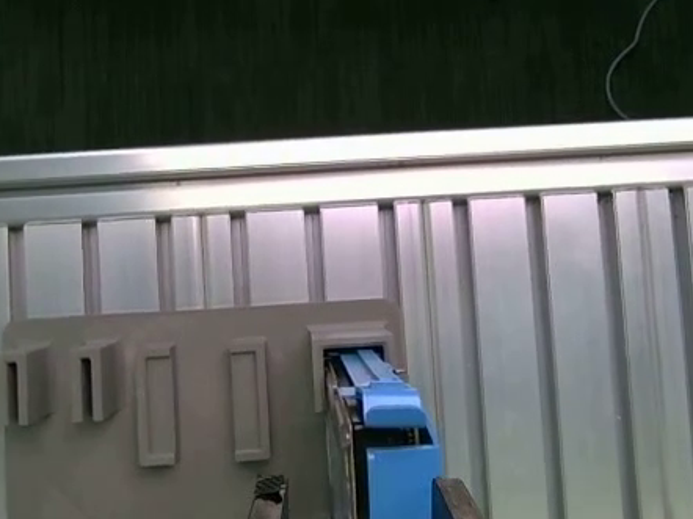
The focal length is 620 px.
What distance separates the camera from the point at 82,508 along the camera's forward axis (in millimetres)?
314

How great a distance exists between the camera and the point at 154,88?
3.726 ft

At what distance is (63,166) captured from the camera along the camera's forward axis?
0.323 m

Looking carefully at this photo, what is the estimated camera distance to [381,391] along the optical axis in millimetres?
180

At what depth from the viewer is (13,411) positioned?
0.963 feet

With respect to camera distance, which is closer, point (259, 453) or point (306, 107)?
point (259, 453)

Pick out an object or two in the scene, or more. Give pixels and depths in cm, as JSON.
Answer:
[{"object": "dark floor", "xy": [209, 7], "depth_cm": 114.6}, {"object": "holder", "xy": [195, 397], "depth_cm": 31.6}]

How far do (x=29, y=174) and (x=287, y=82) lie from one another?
2.888 feet

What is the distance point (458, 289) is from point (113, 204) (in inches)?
7.47

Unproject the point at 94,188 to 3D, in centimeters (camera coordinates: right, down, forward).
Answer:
(-13.6, -3.8, 32.8)

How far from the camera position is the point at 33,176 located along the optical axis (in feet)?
1.054

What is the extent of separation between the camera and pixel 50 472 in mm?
314

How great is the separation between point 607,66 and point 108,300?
44.90 inches

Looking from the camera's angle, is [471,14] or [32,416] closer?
[32,416]

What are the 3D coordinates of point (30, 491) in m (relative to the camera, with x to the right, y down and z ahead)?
(-0.162, 0.119, 0.313)

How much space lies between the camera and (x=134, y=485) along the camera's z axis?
0.315 metres

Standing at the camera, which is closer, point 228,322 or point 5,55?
point 228,322

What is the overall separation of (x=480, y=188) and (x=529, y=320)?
0.075 m
